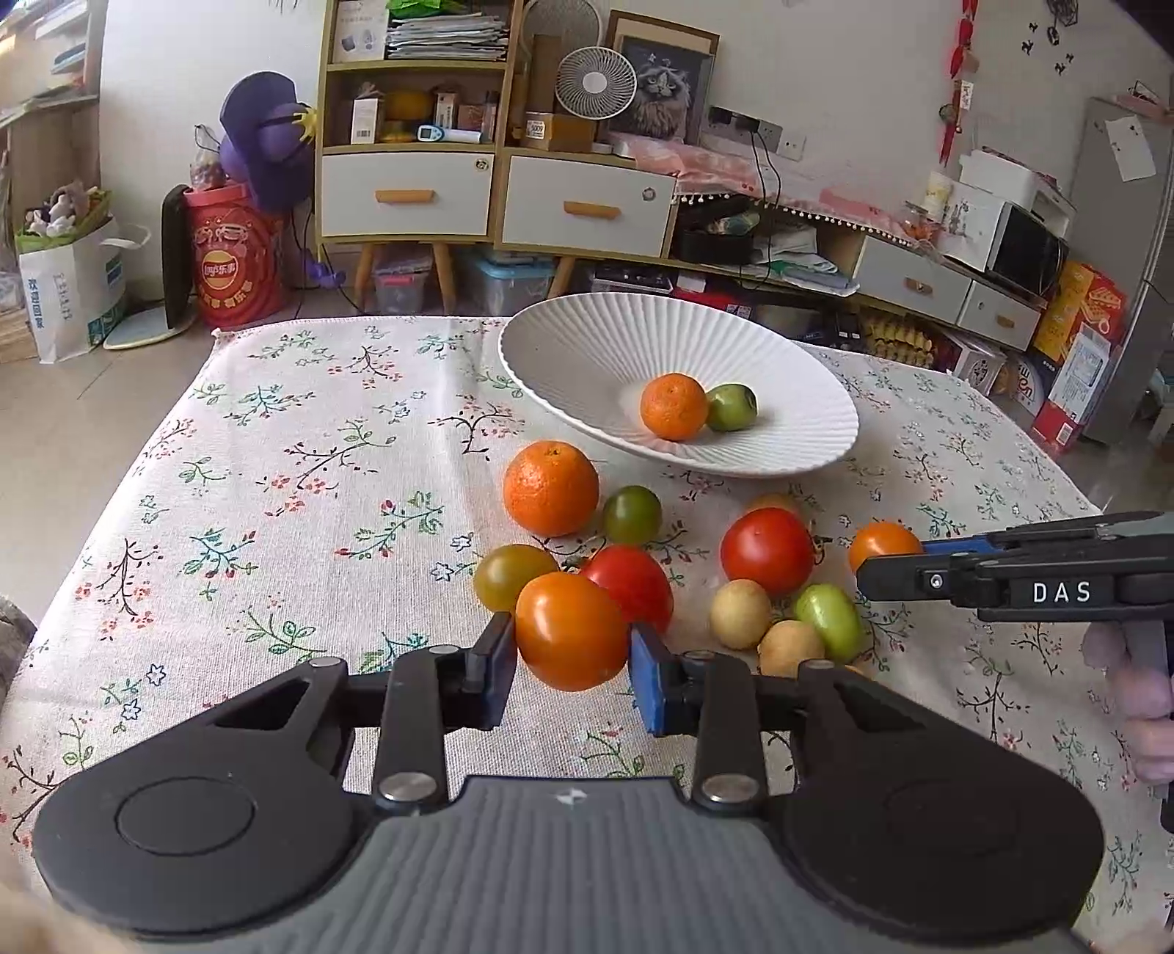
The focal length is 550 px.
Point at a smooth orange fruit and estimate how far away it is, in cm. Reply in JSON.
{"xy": [552, 481], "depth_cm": 21.9}
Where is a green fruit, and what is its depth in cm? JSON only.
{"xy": [731, 402], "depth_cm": 29.1}
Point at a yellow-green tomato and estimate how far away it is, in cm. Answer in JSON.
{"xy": [503, 574], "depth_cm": 19.1}
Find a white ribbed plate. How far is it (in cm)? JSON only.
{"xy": [585, 356], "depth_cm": 32.9}
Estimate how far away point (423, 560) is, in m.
0.216
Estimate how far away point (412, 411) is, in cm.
29.5
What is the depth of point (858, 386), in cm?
42.9
